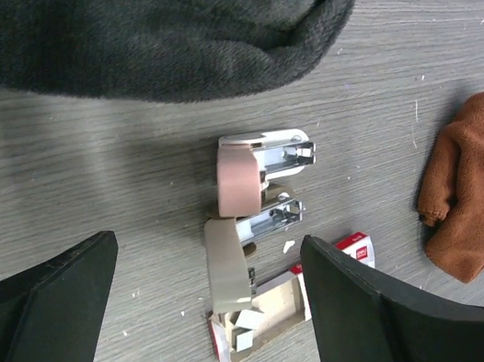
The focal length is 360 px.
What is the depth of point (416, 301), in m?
0.08
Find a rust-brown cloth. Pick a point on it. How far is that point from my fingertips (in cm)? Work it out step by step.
Where the fingertips would meet: at (207, 241), depth ≈ 14.9 cm
Rust-brown cloth: at (463, 196), depth ≈ 28.9 cm
Ahead = object depth - fingertip depth = 28.9 - 14.9 = 14.0 cm
Right of the fingertips ≈ 20.5 cm
Down from the fingertips ≈ -2.0 cm
Distance = √(ahead² + right² + down²) = √(14.0² + 20.5² + (-2.0)²) = 24.9 cm
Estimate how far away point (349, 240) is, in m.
0.26
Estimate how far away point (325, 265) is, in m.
0.12
